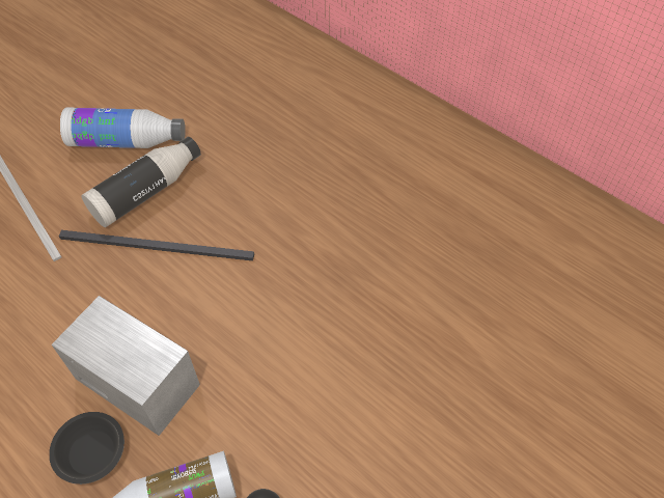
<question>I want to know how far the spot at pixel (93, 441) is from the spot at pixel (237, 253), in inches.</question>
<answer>11</answer>
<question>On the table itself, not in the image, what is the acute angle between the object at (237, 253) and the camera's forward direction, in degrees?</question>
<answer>83</answer>
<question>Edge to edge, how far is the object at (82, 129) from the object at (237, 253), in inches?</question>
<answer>5</answer>
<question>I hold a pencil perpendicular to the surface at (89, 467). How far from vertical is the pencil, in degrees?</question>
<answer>0</answer>
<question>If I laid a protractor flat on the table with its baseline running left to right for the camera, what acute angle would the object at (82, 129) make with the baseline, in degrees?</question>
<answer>2</answer>
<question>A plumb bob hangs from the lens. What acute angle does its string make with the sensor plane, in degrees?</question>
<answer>55</answer>
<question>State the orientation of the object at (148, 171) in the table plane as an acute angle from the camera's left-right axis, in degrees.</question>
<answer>45</answer>
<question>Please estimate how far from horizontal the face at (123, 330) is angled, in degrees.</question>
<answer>0</answer>
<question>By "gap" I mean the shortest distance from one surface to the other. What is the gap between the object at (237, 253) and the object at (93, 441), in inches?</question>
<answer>9</answer>
